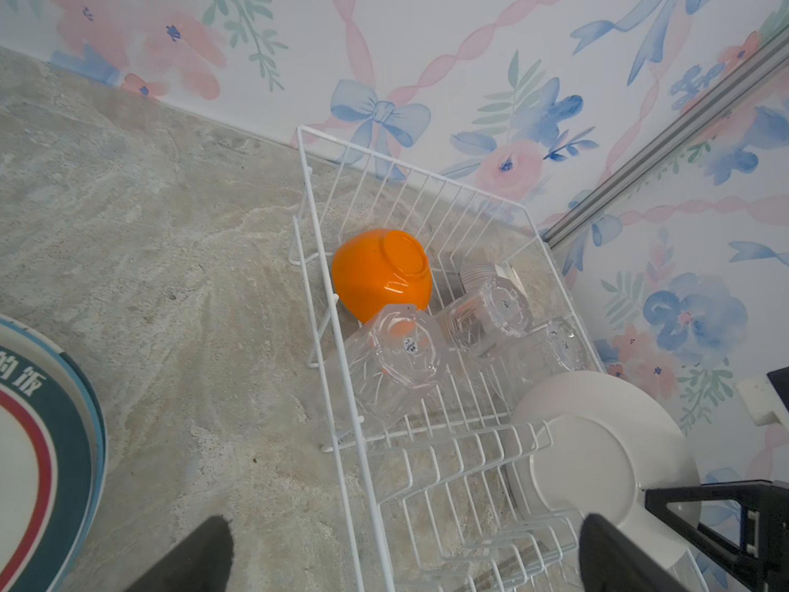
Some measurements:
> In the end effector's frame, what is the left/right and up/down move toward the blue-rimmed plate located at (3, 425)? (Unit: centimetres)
It's 21.6 centimetres left and 4.2 centimetres down.
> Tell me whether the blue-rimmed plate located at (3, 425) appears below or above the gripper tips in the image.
The blue-rimmed plate located at (3, 425) appears above the gripper tips in the image.
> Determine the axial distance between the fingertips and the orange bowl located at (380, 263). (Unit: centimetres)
It's 28.0 centimetres.
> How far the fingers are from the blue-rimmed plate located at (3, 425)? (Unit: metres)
The gap is 0.239 metres.
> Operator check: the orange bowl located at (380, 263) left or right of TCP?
The orange bowl located at (380, 263)? left.
